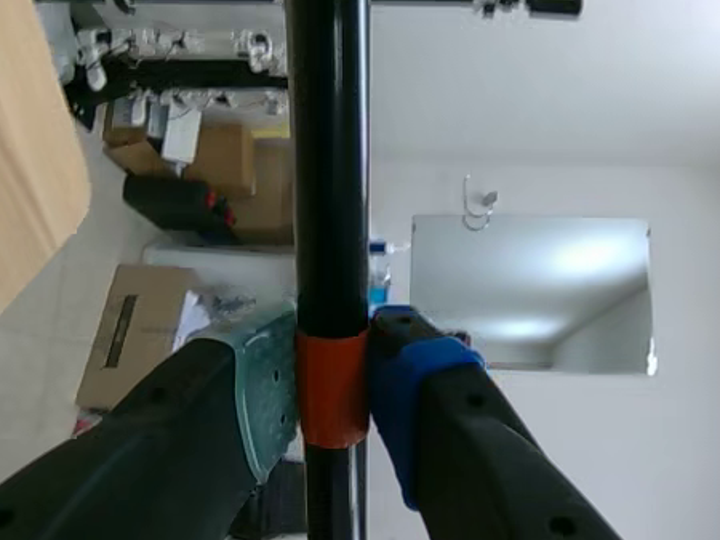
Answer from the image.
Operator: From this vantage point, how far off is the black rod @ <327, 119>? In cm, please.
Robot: 10.0 cm
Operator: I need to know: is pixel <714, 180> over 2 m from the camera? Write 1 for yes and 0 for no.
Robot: 1
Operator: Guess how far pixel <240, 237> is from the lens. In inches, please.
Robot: 97.7 in
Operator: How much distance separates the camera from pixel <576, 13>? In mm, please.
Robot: 896 mm
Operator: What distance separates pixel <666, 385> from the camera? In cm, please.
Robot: 234.2 cm
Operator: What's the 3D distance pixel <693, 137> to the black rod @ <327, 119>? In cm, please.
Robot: 250.0 cm
